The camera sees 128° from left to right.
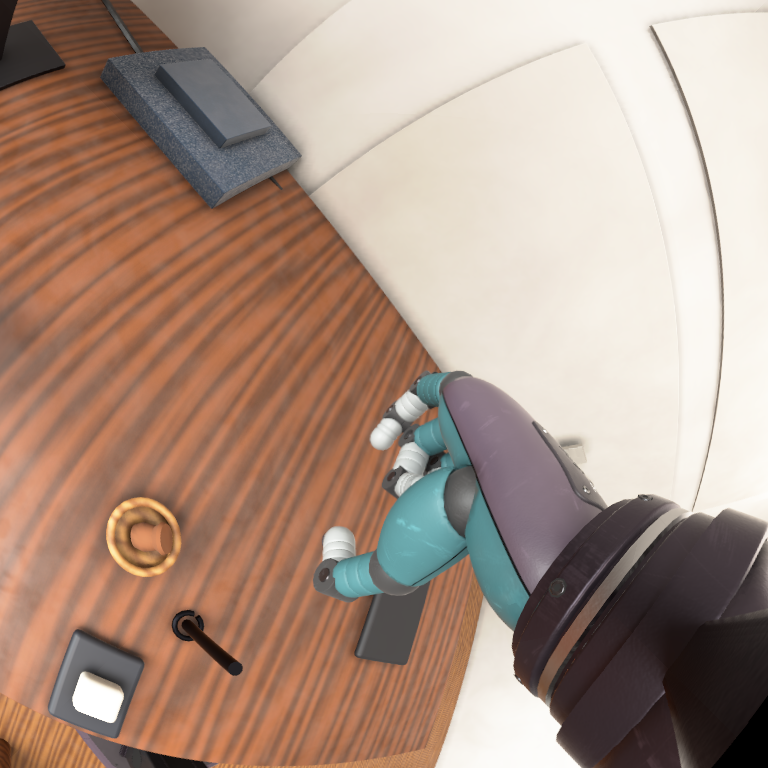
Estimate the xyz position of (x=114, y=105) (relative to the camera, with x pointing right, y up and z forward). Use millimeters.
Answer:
(-446, 461, 307)

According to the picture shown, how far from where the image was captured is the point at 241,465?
0.42m

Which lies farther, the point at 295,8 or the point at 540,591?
the point at 295,8

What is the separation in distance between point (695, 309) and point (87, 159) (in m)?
1.19

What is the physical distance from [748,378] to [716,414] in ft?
0.54

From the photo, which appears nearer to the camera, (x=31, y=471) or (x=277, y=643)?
(x=31, y=471)

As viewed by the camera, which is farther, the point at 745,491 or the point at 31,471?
the point at 745,491

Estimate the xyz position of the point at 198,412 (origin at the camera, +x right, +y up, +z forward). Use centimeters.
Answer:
(-23.5, -3.6, 39.2)

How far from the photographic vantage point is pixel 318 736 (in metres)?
0.35

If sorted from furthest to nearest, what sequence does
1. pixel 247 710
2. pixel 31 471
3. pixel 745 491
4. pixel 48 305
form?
pixel 745 491 → pixel 247 710 → pixel 48 305 → pixel 31 471

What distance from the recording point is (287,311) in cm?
54.9

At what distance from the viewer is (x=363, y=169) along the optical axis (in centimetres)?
58.8

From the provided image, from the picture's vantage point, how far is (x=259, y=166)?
19.55 inches

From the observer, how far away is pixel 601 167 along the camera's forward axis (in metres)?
0.44

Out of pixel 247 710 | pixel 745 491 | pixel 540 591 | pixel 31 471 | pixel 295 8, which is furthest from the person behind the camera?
pixel 745 491

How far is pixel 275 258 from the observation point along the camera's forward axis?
1.805 ft

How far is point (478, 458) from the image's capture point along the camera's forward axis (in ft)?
0.31

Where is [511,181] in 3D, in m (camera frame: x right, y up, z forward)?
(0.233, 0.371, 0.526)

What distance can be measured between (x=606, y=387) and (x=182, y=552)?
975mm

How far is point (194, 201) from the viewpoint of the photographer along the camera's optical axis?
1.420 feet

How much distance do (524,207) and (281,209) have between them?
1.518 feet

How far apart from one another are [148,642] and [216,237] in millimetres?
564

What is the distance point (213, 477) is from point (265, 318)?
10.00 inches
